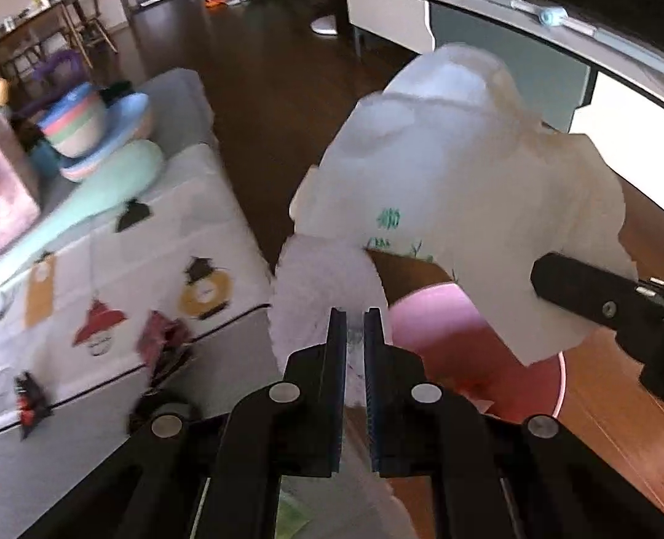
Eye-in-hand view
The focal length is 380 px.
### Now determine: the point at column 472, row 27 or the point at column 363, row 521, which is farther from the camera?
point at column 472, row 27

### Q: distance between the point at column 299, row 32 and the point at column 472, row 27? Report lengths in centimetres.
145.1

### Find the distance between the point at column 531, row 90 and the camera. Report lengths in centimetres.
80.4

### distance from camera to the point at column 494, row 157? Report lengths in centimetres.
14.3

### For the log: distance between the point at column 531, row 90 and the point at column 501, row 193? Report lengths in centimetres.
90.1

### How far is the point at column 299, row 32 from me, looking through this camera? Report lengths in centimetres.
194.2

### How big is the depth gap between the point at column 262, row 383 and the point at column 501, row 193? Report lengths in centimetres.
14.5

